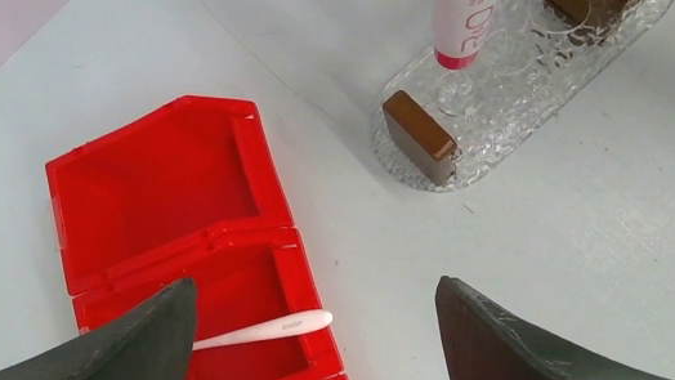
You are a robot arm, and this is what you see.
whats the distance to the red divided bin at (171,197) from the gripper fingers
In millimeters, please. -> 354 millimeters
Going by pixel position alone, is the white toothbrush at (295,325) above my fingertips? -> no
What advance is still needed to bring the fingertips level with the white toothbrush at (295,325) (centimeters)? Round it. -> 10 centimeters
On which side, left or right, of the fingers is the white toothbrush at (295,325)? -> left
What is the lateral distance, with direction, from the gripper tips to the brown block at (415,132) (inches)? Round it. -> 3 inches to the right
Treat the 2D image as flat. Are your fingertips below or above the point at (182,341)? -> above
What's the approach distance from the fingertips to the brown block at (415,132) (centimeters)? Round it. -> 19 centimeters
